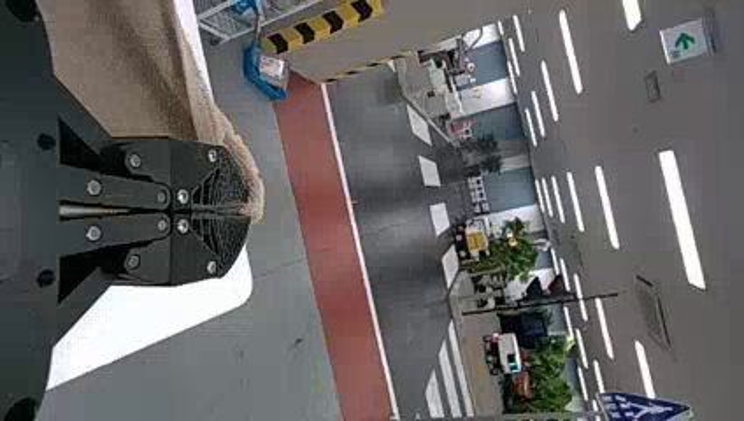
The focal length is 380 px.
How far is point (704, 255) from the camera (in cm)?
319.6
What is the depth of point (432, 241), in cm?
632.9
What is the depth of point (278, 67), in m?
2.22
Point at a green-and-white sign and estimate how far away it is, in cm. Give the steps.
Position in the image: (685, 42)
Opposite edges: (680, 26), (689, 56)
Size in pixels = sqrt((689 - 680)**2 + (56 - 26)**2) = 31 px
True size ~ 20.7 cm
Distance = focal length * true size / size in pixels = 380 * 20.7 / 31 = 253.7 cm
